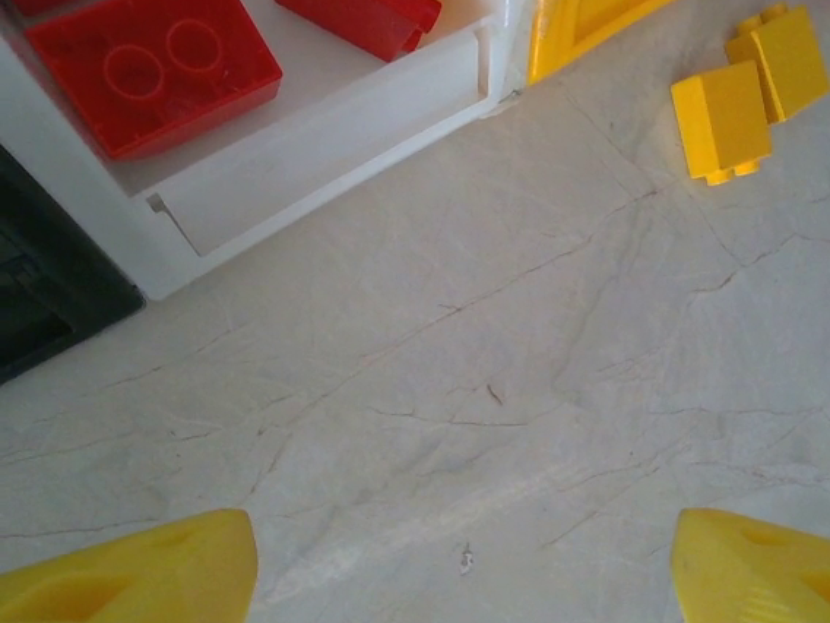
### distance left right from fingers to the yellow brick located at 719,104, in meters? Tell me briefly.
0.100 m to the right, more or less.

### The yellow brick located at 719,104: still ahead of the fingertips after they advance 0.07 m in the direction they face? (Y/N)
Y

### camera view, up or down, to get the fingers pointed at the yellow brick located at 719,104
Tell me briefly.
I'd say up.

